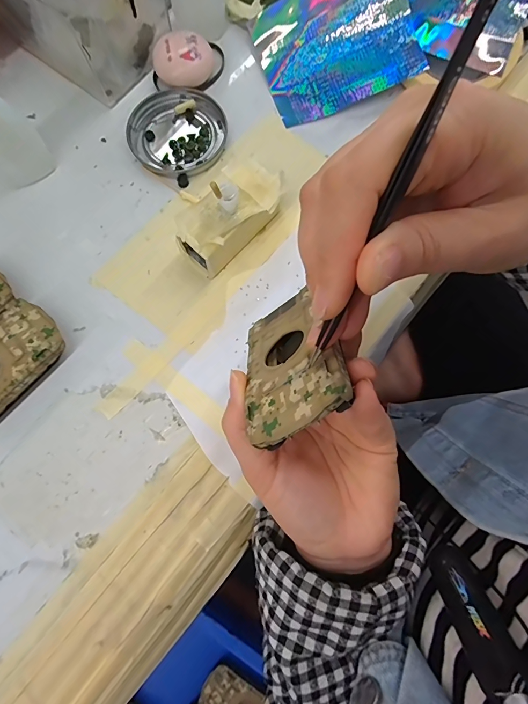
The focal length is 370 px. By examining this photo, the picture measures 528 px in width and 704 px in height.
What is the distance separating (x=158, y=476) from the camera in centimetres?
25.0

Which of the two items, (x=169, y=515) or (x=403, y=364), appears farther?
(x=403, y=364)

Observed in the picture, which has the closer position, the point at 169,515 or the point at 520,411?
the point at 169,515

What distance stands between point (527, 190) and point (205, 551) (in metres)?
0.246

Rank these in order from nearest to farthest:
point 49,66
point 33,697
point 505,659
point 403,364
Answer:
point 505,659 → point 33,697 → point 49,66 → point 403,364

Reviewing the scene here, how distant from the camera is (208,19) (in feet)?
1.043

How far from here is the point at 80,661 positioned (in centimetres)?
22.0

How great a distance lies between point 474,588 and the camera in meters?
0.187

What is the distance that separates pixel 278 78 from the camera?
322mm

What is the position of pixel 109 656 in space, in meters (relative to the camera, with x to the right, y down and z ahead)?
(-0.093, 0.182, 0.223)

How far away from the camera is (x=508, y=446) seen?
0.811 feet

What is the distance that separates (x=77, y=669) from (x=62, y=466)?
11.9 centimetres

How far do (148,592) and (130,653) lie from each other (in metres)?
0.037

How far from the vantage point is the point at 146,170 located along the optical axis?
301 millimetres

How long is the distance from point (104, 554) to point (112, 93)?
0.359m

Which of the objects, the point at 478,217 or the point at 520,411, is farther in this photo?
the point at 520,411

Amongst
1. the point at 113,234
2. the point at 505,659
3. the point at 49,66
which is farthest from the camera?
the point at 49,66

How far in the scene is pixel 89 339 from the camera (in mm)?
272

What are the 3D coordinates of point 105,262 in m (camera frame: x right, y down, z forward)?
(-0.122, -0.069, 0.285)

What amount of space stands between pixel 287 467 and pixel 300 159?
0.247 meters

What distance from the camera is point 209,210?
0.845ft

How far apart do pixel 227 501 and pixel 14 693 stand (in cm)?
16.2

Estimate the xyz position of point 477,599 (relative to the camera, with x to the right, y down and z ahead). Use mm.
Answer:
(104, 120, 181)
